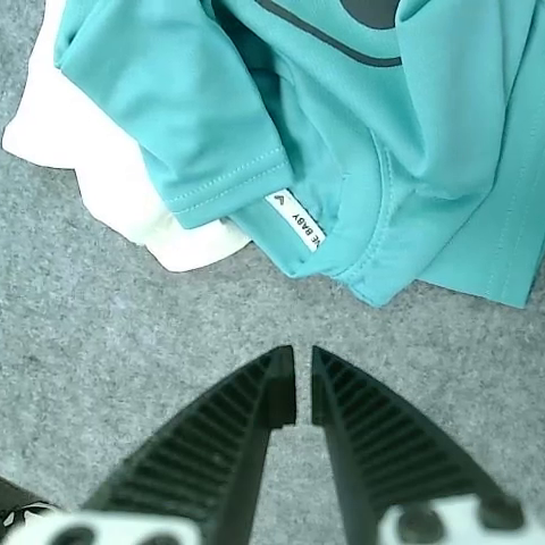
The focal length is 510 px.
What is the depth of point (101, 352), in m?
0.280
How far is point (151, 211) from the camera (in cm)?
23.1
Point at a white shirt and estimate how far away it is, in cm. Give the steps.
Location: (42, 136)
Opposite edges: (28, 68), (186, 271)
Span in the image = √((186 - 28)² + (271 - 68)²) = 257 px
Physical span ≈ 13.2 cm
Depth = focal length × physical span / span in the image = 510 × 13.2 / 257 = 26.2 cm
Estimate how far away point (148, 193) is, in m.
0.228
